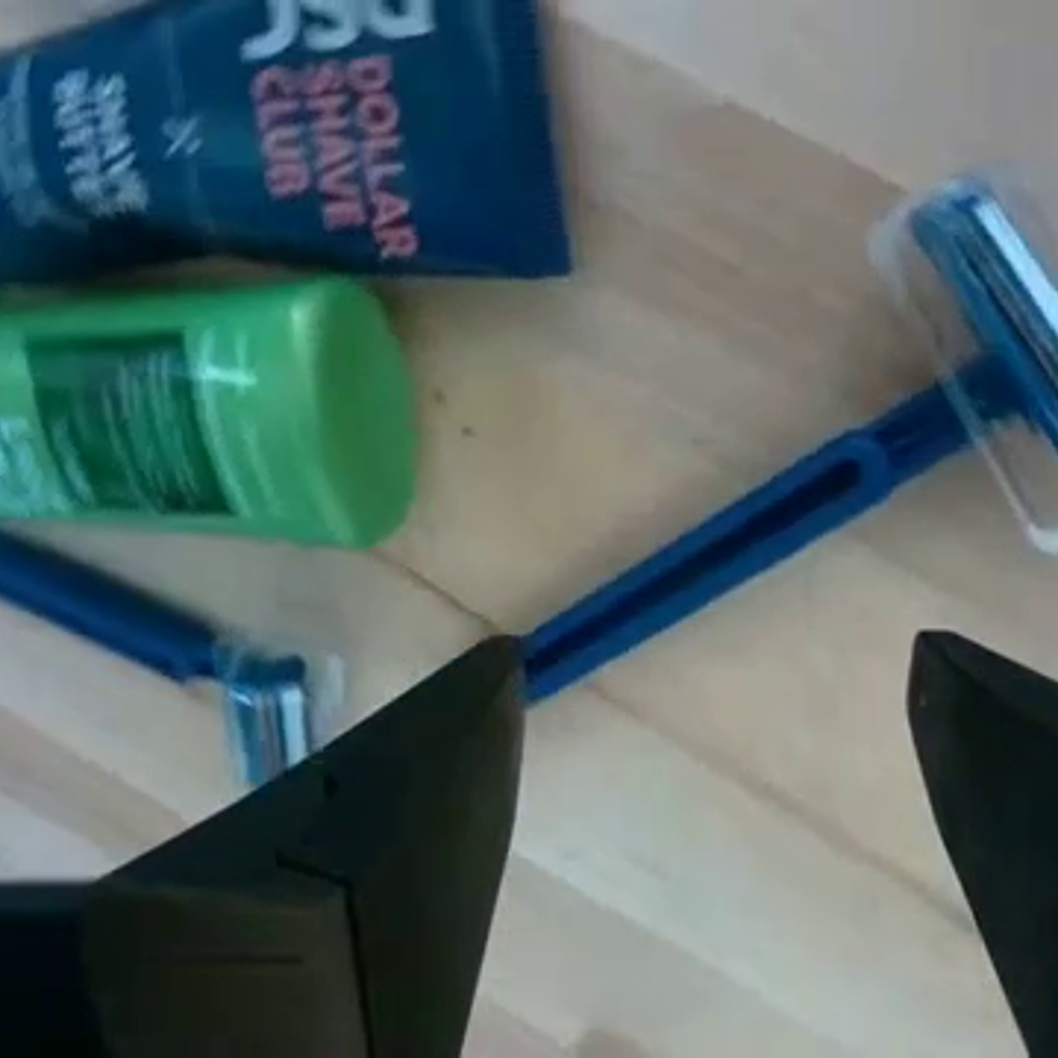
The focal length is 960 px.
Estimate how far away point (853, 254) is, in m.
0.116
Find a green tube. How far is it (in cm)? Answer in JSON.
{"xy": [192, 412], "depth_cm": 12.3}
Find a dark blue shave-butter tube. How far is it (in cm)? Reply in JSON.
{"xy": [310, 133], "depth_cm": 11.5}
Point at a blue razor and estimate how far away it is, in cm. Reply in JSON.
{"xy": [1041, 398], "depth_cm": 10.7}
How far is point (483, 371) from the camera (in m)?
0.138
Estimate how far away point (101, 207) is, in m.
0.119
